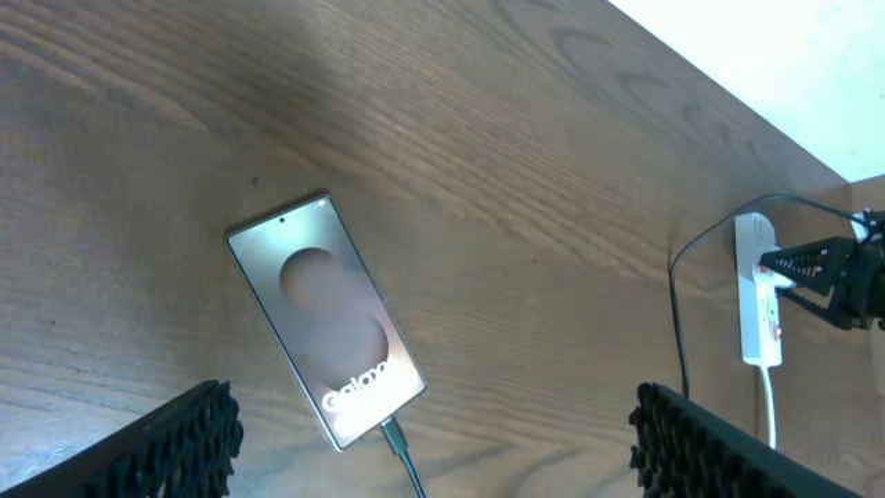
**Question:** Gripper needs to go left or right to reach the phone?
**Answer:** Left.

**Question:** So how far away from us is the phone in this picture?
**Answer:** 308 mm.

